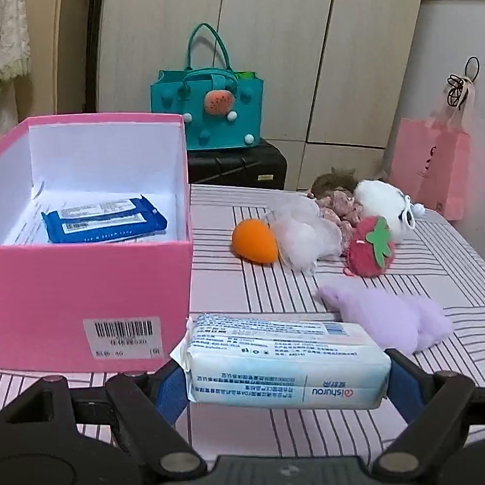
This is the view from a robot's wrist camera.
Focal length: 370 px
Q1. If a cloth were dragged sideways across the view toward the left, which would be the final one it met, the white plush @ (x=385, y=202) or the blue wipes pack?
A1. the blue wipes pack

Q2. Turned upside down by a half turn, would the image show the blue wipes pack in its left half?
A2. no

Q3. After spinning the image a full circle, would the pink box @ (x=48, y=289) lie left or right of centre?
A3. left

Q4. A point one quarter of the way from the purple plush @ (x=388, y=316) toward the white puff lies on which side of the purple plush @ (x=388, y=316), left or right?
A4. left

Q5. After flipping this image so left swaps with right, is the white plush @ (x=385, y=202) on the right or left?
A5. left

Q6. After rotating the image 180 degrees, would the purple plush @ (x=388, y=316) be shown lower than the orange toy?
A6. no

